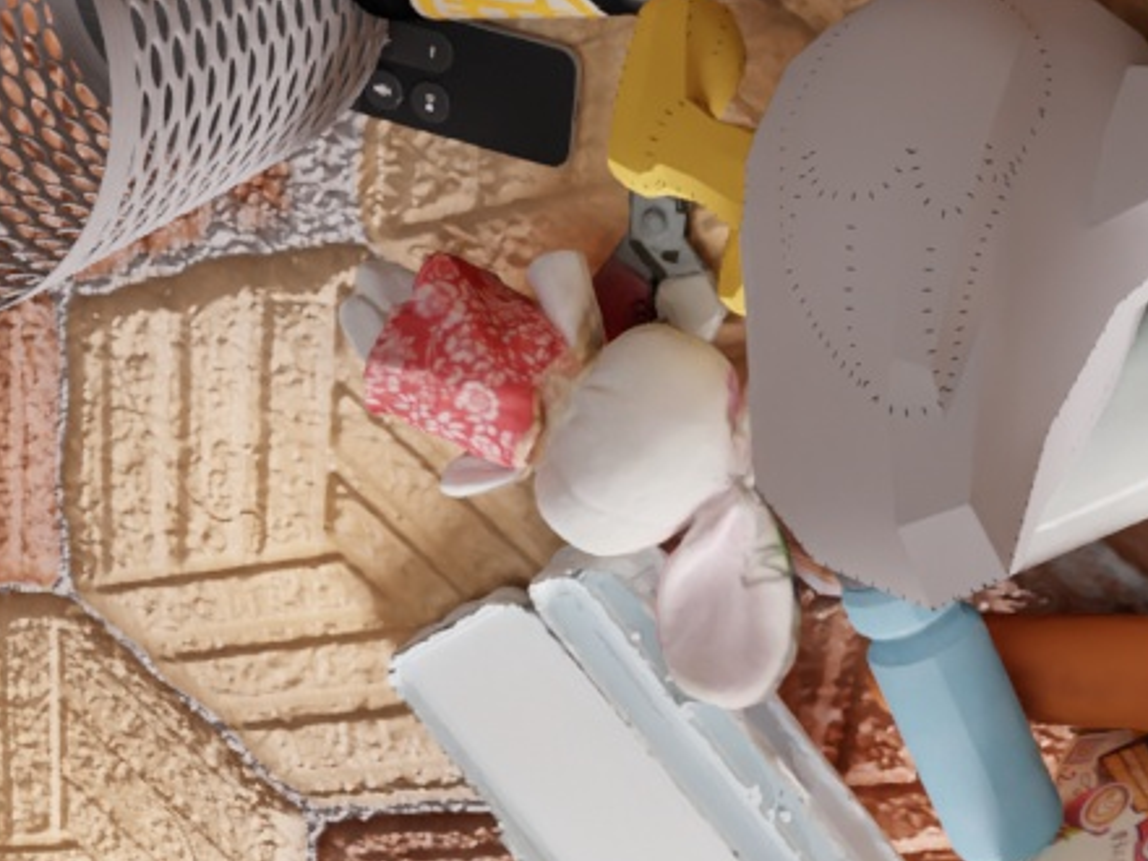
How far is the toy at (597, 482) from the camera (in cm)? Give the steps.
Opposite edges: (356, 270), (794, 642)
Physical size ≈ 19.4 cm
Size in pixels = sqrt((794 - 356)^2 + (642 - 270)^2) = 575 px
Focal length ≈ 2390 px
Distance = focal length * physical size / size in pixels = 2390 * 19.4 / 575 = 80.6 cm
